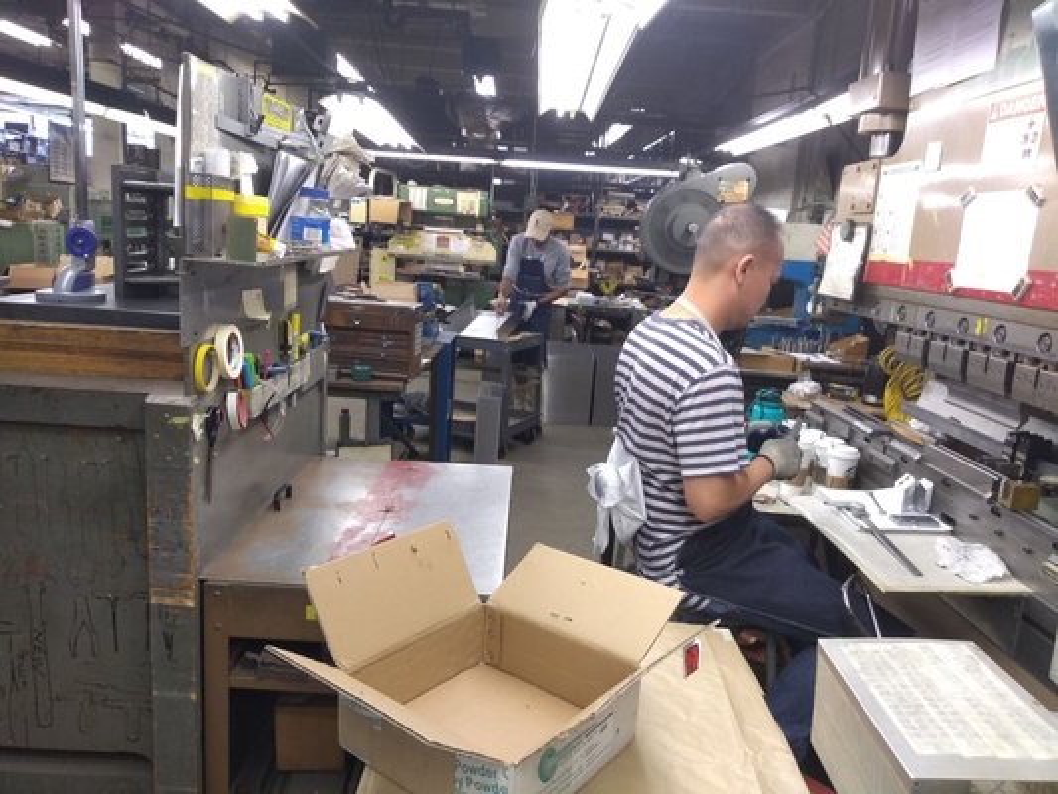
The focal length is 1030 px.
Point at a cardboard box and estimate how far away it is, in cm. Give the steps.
Position in the image: (306, 735)
Opposite edges: (296, 697), (318, 771)
Apparent size = √((318 - 296)² + (771 - 697)²) = 77 px
Actual size ≈ 15.7 cm
Distance = focal length × actual size / apparent size = 1030 × 15.7 / 77 = 210.0 cm
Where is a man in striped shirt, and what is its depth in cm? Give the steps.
Position in the image: (715, 459)
Opposite edges: (707, 225), (798, 753)
Apparent size = √((798 - 707)² + (753 - 225)²) = 536 px
Actual size ≈ 120.0 cm
Distance = focal length × actual size / apparent size = 1030 × 120.0 / 536 = 230.6 cm
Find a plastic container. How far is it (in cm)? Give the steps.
Position in the image: (310, 219)
Opposite edges: (308, 249), (314, 187)
Apparent size = √((314 - 308)² + (249 - 187)²) = 62 px
Actual size ≈ 14.2 cm
Distance = focal length × actual size / apparent size = 1030 × 14.2 / 62 = 235.9 cm
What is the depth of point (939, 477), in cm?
254.9
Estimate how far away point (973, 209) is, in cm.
246.4
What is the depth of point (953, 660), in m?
1.743
